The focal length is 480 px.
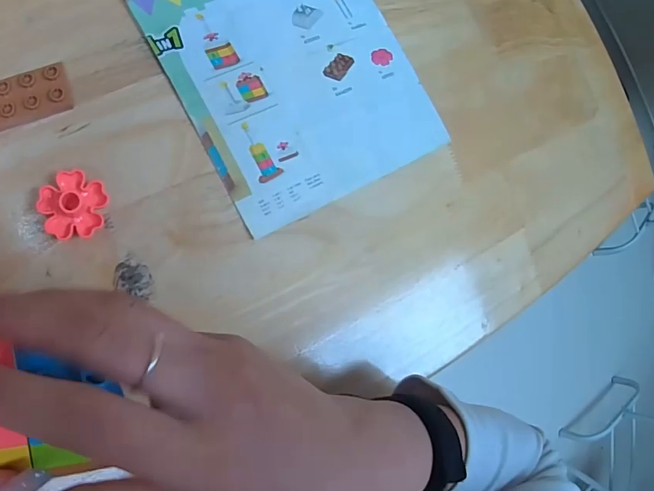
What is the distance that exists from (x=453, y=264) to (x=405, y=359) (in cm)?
8.0

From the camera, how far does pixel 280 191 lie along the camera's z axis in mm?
302

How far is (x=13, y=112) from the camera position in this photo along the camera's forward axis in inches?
9.09

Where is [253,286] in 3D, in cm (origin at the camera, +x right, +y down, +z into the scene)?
(-4.5, 2.5, 28.8)

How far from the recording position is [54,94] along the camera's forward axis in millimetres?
241

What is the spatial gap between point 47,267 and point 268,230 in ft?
0.448

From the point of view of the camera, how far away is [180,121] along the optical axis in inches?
11.09

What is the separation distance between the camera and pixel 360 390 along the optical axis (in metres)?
0.314

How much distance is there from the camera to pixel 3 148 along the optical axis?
236mm

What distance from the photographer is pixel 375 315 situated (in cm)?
32.0

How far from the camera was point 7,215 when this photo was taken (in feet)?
0.764

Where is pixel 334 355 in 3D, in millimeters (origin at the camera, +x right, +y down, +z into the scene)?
(6, 70, 305)

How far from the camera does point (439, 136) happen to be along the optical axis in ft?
1.182

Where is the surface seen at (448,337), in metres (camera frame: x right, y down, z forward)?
(0.094, 0.066, 0.347)
